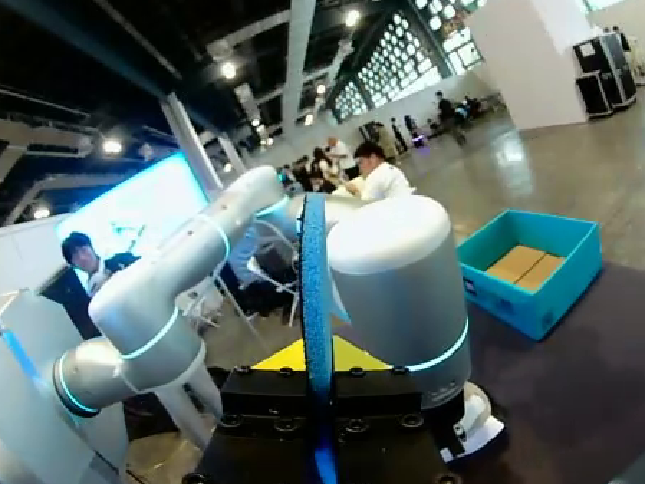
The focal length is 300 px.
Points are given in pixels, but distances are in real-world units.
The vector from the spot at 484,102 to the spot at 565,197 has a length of 5.07 metres.
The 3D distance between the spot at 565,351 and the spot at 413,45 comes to 8.05 metres.
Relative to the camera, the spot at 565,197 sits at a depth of 2.26 metres.
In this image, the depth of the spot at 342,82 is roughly 7.37 metres.
